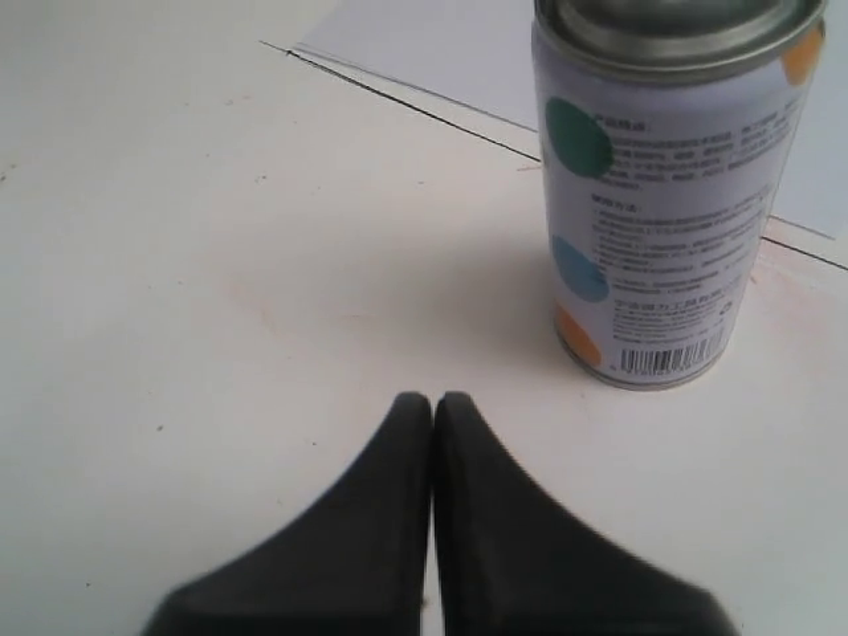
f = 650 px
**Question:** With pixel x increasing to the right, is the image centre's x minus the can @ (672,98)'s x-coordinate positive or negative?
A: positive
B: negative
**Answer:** B: negative

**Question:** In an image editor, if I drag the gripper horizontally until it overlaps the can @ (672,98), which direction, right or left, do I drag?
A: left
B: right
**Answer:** B: right

